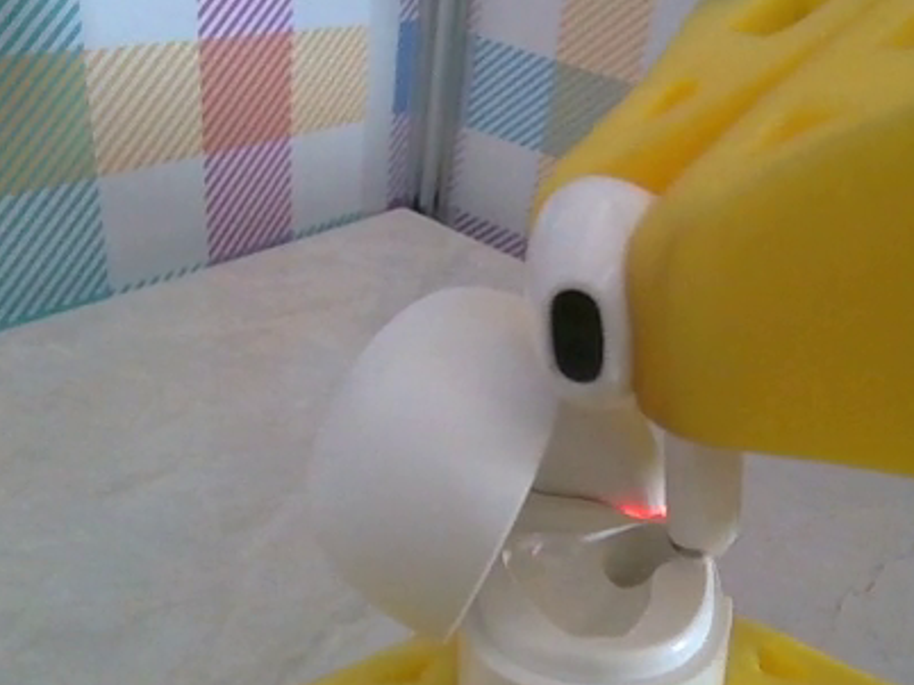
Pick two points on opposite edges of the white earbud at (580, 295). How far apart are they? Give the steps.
True span ≈ 1.5 cm
Endpoints: (567, 399), (596, 176)
Span in the image = √((596 − 567)² + (399 − 176)²) = 225 px
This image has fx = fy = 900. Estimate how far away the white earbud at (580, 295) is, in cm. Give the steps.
Depth = focal length × true span / span in the image = 900 × 1.5 / 225 = 6.0 cm
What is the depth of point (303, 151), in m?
0.779
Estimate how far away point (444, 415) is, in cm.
6.0
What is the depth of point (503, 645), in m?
0.061
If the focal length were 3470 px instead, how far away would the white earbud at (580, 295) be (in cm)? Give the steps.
Depth = focal length × true span / span in the image = 3470 × 1.5 / 225 = 23.1 cm
